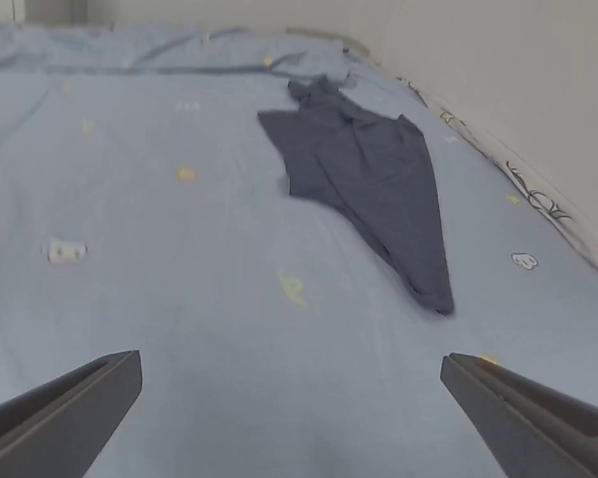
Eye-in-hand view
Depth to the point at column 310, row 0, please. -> 1.51 meters
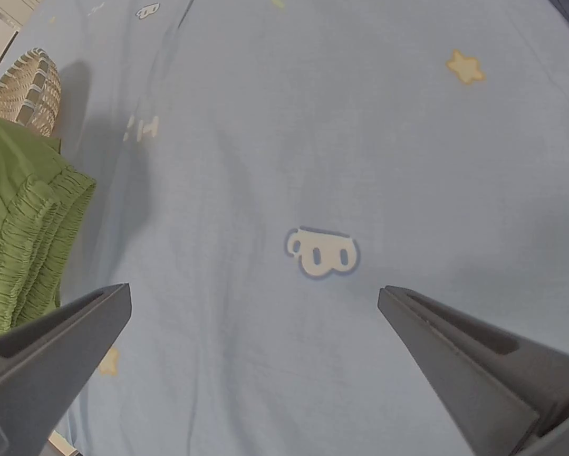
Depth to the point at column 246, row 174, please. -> 0.22 meters
